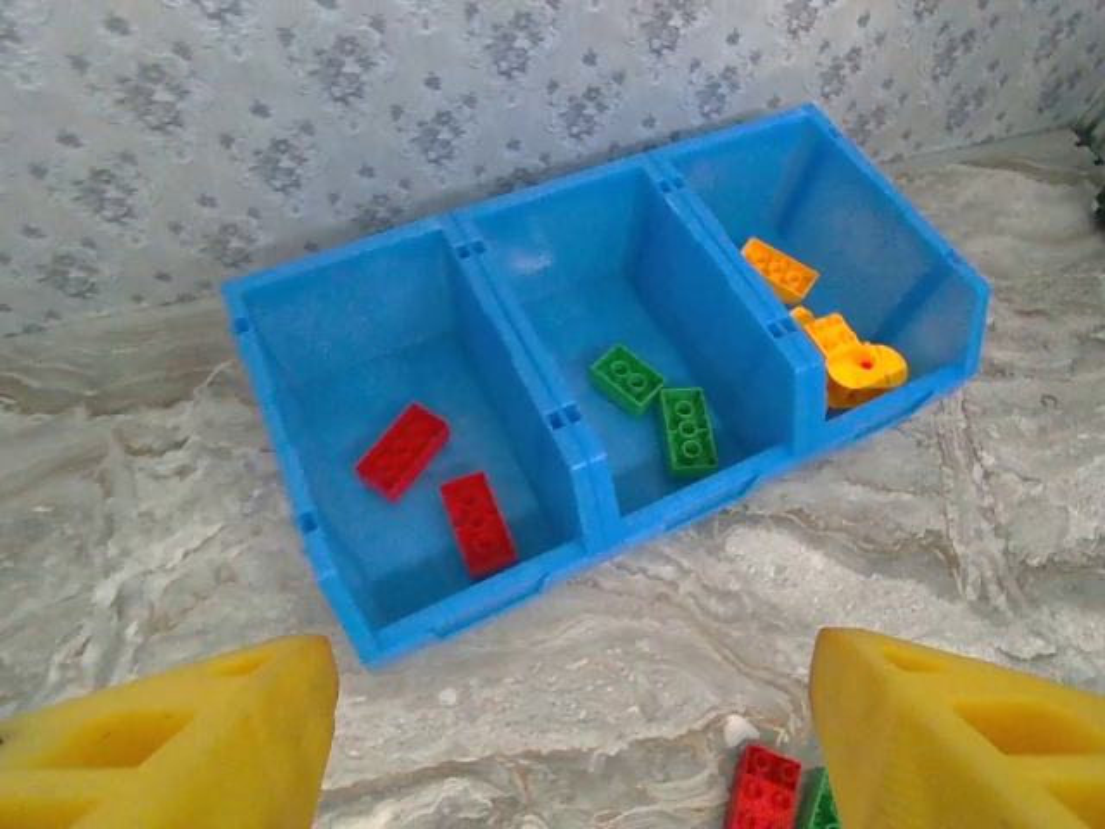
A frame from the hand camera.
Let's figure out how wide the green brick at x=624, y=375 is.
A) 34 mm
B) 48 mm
B)
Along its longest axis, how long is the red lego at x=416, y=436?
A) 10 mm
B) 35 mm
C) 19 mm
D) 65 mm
D)
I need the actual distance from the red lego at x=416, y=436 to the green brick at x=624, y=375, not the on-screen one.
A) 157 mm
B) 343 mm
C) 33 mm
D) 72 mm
A)
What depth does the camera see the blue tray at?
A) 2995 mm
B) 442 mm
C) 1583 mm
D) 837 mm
B)
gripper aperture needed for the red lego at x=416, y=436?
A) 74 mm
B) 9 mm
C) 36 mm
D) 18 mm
C)
